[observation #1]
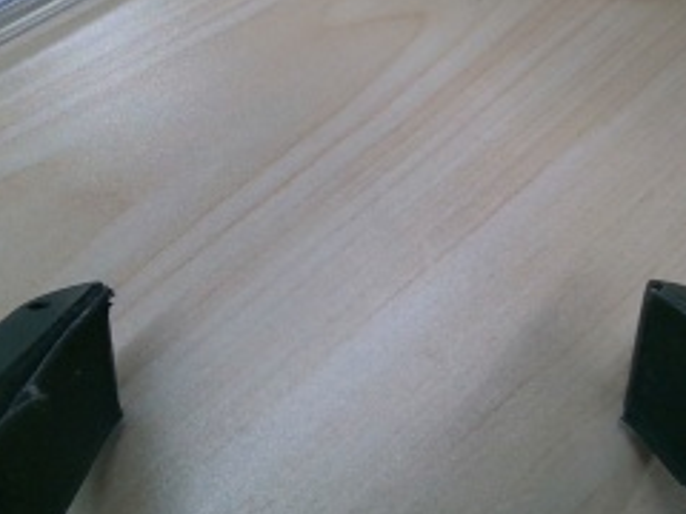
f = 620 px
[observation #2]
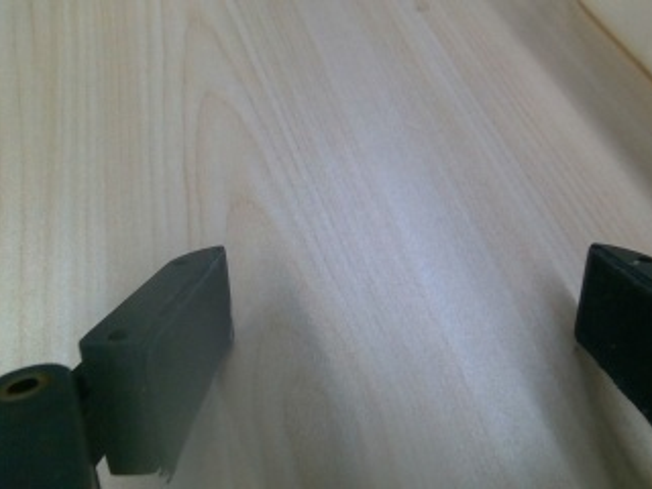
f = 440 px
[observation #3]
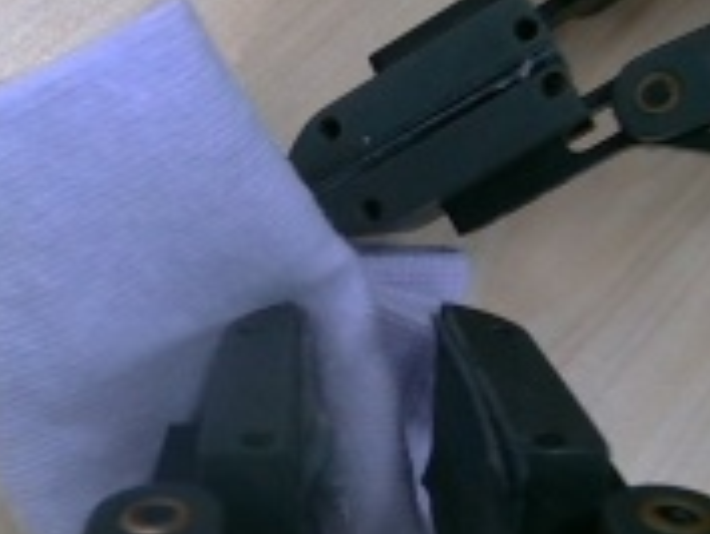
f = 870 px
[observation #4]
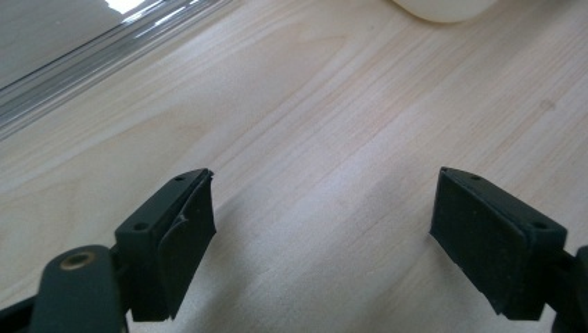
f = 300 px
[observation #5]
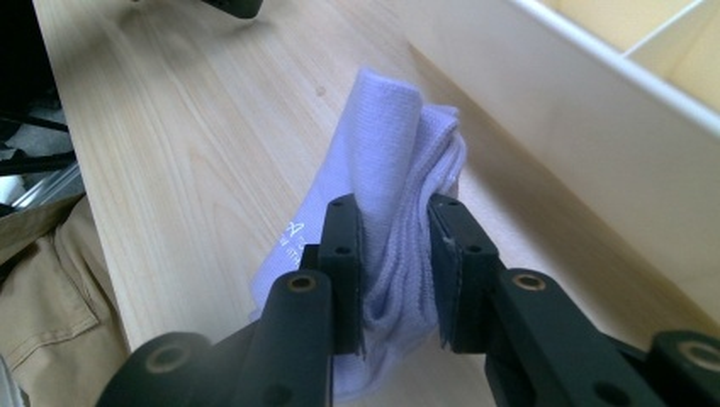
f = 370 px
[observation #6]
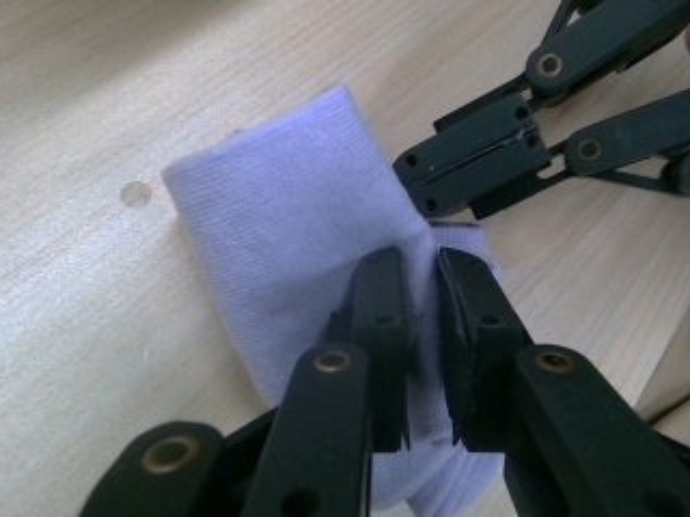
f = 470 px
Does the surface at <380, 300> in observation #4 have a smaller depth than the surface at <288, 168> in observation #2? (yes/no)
Yes
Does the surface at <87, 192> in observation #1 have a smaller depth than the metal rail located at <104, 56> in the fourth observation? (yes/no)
Yes
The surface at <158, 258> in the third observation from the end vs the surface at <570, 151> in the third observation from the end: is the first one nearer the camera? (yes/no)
Yes
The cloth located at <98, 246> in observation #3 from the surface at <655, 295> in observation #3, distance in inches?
4.6 inches
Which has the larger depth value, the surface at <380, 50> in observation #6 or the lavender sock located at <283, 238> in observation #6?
The surface at <380, 50> in observation #6
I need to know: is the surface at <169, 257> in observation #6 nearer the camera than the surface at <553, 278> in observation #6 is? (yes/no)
Yes
